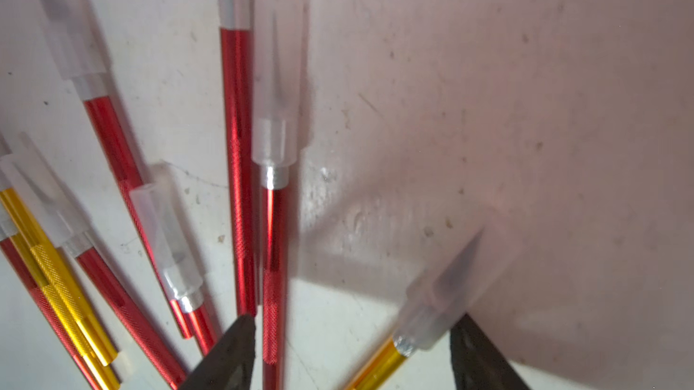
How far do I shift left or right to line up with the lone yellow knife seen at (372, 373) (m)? right by 0.006
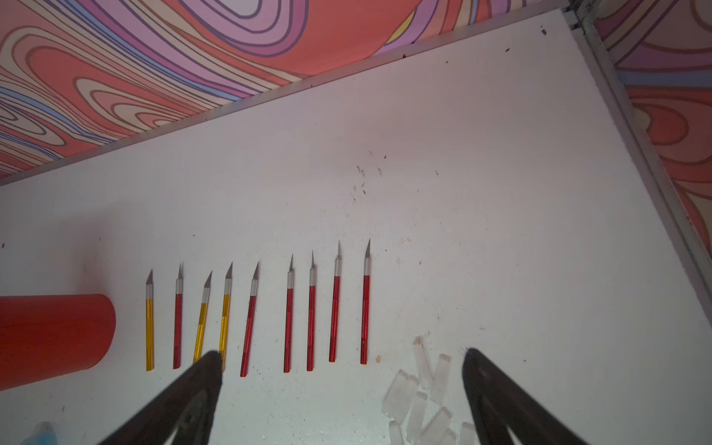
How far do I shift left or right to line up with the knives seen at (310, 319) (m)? left by 0.044
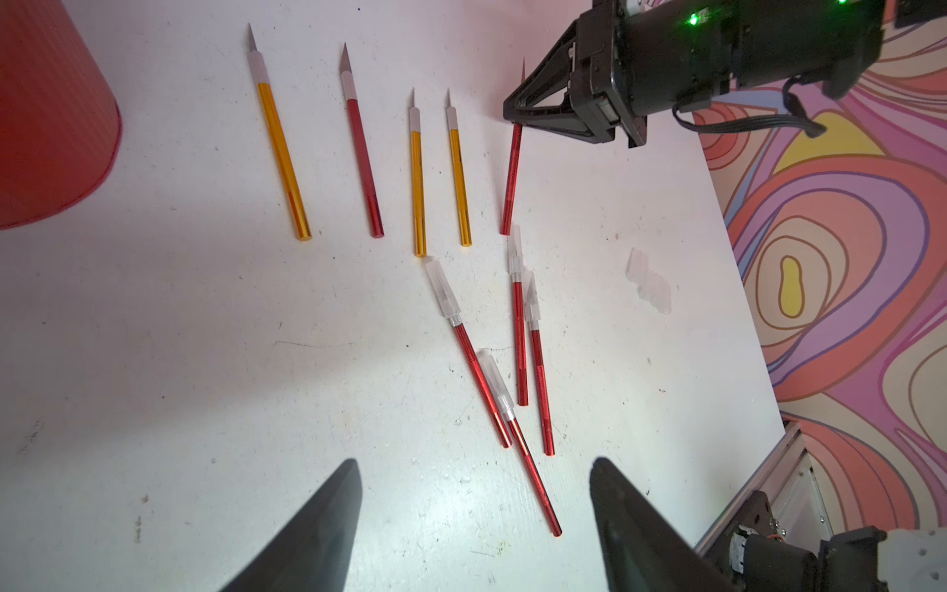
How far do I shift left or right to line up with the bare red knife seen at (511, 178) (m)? right by 0.033
